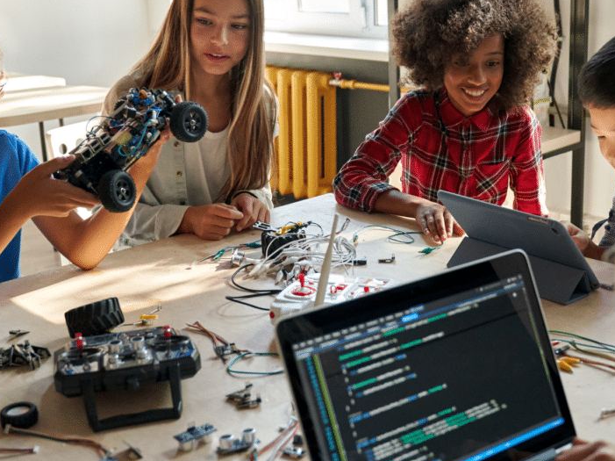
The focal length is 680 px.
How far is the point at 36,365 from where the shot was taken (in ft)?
3.17

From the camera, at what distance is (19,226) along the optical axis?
120 centimetres

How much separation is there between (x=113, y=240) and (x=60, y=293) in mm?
173

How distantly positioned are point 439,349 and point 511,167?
1.26 meters

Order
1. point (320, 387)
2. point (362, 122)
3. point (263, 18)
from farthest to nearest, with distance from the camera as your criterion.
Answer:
1. point (362, 122)
2. point (263, 18)
3. point (320, 387)

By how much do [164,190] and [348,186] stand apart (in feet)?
1.50

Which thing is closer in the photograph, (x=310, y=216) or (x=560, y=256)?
(x=560, y=256)

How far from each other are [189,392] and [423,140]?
3.69ft

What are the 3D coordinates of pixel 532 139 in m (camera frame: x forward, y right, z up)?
(1.78, 0.58, 0.24)

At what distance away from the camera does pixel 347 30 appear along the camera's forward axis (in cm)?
337

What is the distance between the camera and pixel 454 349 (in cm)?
66

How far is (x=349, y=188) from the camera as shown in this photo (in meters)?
1.63

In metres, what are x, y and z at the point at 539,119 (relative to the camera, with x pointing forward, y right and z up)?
(2.39, 0.81, 0.38)

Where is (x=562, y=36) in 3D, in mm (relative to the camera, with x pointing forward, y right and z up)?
(2331, 864, 656)

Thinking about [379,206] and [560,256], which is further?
[379,206]

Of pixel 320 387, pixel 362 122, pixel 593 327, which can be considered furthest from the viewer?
pixel 362 122

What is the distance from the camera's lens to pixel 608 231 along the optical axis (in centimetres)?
153

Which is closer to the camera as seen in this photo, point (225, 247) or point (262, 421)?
point (262, 421)

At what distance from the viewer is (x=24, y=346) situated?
1.01m

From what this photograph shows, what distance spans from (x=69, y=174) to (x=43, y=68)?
2.84 metres

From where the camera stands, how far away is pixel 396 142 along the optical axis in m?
1.79

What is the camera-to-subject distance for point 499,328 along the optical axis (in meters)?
0.69

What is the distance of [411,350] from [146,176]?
33.3 inches
